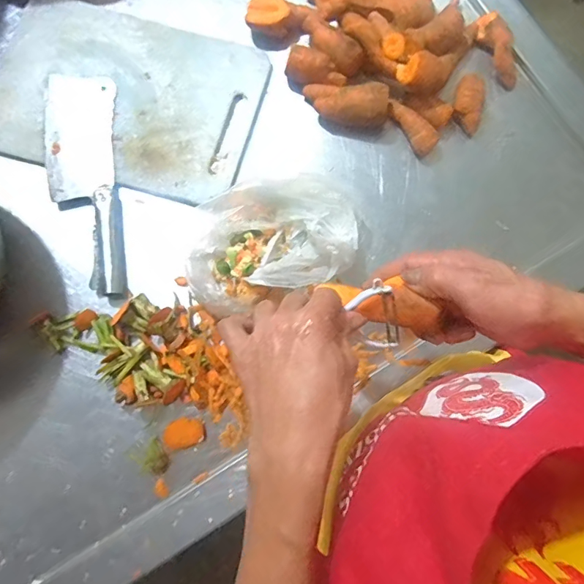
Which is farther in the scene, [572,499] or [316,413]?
[316,413]

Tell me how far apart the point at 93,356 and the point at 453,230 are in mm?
480

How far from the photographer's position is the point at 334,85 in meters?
0.592

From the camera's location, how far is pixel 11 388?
57.0cm

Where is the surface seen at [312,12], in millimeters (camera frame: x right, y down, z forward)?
(28, -369, 584)

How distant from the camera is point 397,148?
599 millimetres

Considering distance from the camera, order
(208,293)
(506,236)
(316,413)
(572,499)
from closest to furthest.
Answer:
(572,499), (316,413), (208,293), (506,236)

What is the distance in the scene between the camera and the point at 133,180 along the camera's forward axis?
574 millimetres

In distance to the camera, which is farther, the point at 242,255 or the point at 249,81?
the point at 249,81

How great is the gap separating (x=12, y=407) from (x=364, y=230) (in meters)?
0.496

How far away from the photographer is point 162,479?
52.8 cm

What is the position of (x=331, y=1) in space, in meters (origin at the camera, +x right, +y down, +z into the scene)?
(0.053, -0.384, 0.585)

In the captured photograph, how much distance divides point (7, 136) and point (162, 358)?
14.01 inches

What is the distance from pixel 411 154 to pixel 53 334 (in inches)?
19.88

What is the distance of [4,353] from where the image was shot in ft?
1.882

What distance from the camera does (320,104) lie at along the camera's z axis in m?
0.578

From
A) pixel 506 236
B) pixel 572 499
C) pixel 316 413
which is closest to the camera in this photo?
pixel 572 499

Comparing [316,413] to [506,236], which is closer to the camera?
[316,413]

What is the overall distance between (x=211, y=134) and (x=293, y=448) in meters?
0.438

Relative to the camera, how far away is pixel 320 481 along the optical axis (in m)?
0.286

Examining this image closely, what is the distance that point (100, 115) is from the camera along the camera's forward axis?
0.582m

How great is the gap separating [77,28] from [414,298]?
57.9 centimetres

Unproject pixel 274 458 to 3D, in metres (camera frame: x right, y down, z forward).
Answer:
(-0.011, 0.107, 0.290)
